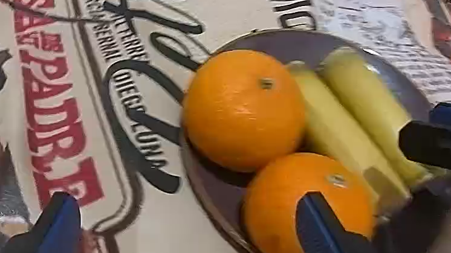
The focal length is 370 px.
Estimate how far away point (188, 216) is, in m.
0.19
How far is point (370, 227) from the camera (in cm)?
15.4
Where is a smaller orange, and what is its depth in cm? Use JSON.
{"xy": [243, 111], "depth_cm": 17.7}
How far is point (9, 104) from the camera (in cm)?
20.6
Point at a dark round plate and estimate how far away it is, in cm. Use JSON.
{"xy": [405, 236], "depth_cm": 18.8}
